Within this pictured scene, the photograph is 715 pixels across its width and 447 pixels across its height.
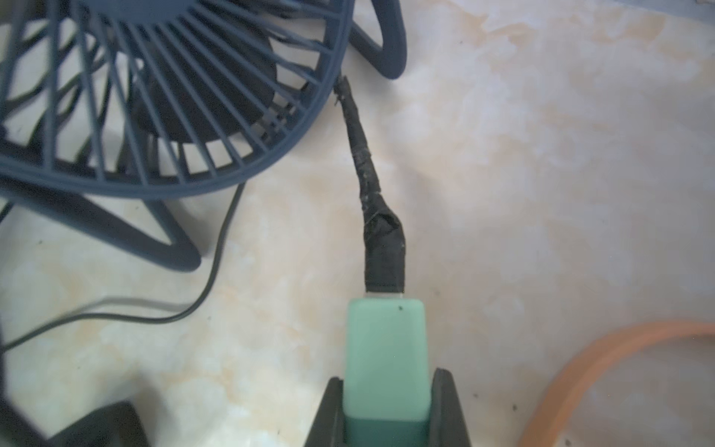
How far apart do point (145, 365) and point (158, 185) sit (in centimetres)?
9.9

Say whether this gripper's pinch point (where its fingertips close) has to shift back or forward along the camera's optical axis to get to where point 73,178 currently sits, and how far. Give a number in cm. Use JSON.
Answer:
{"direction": "back", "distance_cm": 2.1}

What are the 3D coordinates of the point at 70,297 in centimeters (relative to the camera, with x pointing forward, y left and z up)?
(13.8, 15.6, -3.0)

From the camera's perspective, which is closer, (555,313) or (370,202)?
(370,202)

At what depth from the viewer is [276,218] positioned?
0.13 metres

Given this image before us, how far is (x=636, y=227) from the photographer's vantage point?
0.11 metres

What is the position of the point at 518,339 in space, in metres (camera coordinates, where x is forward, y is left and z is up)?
(0.112, -0.073, -0.042)

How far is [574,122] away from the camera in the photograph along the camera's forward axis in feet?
0.41

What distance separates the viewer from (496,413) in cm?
10.8

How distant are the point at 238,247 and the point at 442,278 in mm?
104

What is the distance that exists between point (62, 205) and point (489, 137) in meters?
0.17

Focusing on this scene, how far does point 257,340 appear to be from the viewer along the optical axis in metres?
0.12

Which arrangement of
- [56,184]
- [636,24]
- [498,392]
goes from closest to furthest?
[56,184] < [498,392] < [636,24]

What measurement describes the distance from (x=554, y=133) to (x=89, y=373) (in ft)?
0.87

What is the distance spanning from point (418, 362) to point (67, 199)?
11.6 centimetres

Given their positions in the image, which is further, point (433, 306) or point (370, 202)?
point (433, 306)

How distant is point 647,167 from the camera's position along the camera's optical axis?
118mm

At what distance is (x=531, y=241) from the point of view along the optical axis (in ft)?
0.39

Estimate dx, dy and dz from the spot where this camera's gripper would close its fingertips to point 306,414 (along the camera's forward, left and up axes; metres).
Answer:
(0.022, 0.027, -0.025)

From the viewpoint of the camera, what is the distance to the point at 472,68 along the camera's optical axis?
134mm

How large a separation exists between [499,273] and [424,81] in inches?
3.96

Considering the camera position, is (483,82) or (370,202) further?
(483,82)

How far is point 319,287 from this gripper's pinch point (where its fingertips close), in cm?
4.7

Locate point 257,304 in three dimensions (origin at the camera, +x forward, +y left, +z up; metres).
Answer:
(0.126, 0.049, -0.031)

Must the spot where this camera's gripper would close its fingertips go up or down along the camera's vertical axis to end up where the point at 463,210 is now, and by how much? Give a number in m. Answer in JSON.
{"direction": "up", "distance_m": 0.064}

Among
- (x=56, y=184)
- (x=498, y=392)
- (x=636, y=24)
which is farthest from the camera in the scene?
(x=636, y=24)

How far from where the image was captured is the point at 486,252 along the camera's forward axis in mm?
119
